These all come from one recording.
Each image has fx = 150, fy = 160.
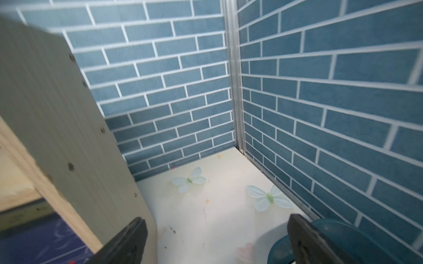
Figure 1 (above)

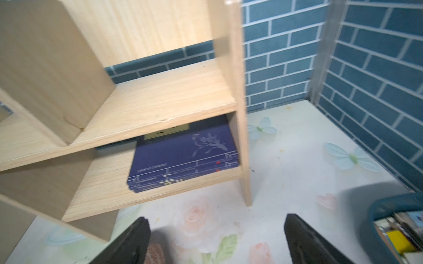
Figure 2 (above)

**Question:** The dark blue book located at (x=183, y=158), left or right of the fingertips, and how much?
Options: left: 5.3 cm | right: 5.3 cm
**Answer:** left: 5.3 cm

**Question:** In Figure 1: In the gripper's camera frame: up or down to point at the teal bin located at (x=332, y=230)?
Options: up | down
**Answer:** down

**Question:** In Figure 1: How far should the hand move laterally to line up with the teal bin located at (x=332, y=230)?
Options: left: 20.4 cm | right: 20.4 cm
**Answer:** right: 20.4 cm

